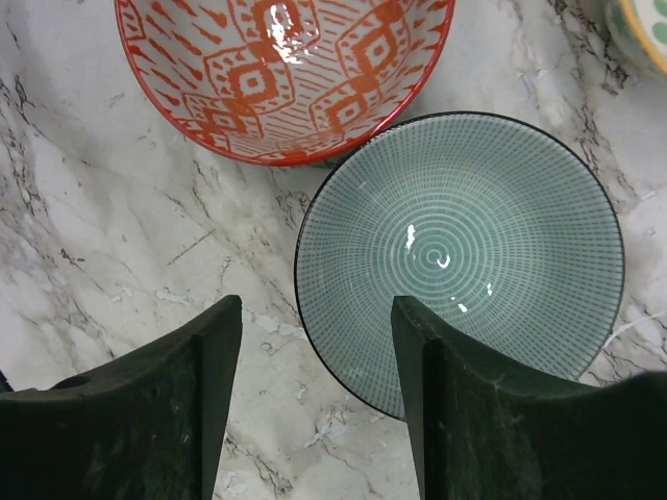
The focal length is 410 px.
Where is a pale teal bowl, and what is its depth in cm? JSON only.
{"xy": [466, 213], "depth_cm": 19.1}
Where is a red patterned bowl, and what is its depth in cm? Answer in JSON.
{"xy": [272, 82], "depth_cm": 18.4}
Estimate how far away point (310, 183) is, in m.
0.201
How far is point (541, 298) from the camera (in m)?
0.169
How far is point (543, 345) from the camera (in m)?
0.161
